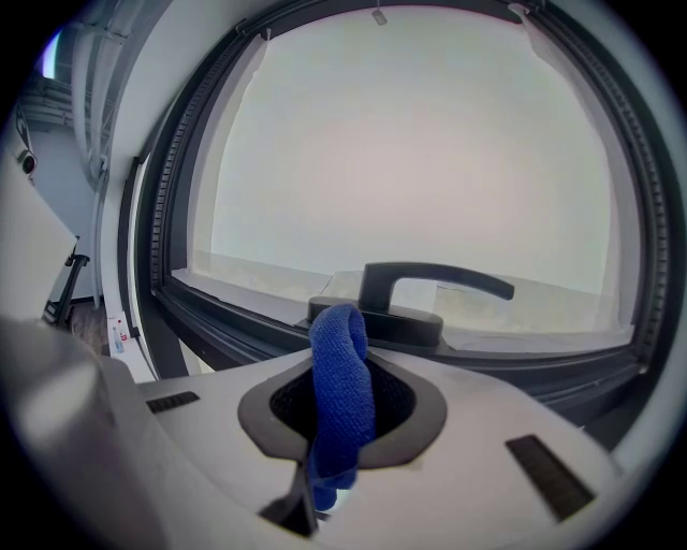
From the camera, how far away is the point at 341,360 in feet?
0.223

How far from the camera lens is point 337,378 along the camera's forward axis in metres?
0.062

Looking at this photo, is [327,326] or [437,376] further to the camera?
[327,326]

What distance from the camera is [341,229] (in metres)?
0.167

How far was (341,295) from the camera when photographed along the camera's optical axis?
0.569ft

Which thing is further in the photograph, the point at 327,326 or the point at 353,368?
the point at 327,326

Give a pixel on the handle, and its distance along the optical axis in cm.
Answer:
(429, 271), 11.6 cm

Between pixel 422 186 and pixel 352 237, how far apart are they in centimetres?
8.7

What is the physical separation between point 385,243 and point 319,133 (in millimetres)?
162

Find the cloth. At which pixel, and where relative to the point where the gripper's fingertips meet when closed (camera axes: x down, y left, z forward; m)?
(341, 386), offset (-0.004, -0.005, -0.047)

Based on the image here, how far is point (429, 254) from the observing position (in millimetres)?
143

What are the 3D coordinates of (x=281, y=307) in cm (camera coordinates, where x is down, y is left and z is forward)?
(4.1, 7.2, 17.0)

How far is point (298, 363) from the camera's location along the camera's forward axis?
0.080 meters

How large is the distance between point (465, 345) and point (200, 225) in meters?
0.446

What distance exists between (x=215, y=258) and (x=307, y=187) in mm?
211

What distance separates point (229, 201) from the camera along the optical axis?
22.1 centimetres

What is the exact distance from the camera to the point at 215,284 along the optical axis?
221mm

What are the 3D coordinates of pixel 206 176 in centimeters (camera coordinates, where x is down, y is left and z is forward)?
(-19.2, 28.7, 24.1)

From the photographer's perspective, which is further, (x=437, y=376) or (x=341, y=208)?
(x=341, y=208)
